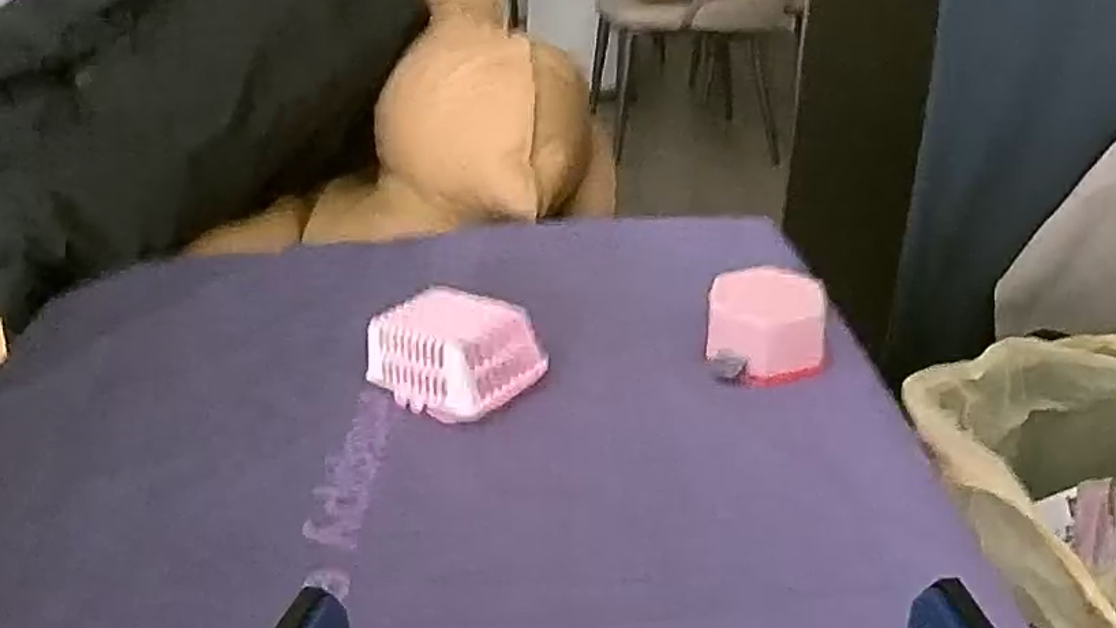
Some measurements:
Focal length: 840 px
the location of the black coat at (156, 103) relative to the pink octagonal box at (766, 324), in camera left/right, up/down, forward/back: 46.9 cm left, 21.3 cm up and 21.2 cm forward
the pink slotted basket at (453, 355) is the destination; in depth from the camera, the black coat goes closer
Toward the black coat, the pink slotted basket at (453, 355) must move in the image in this vertical direction: up.
In this photo, the way the black coat must go, left or right, to reach the pink slotted basket at (453, 355) is right.
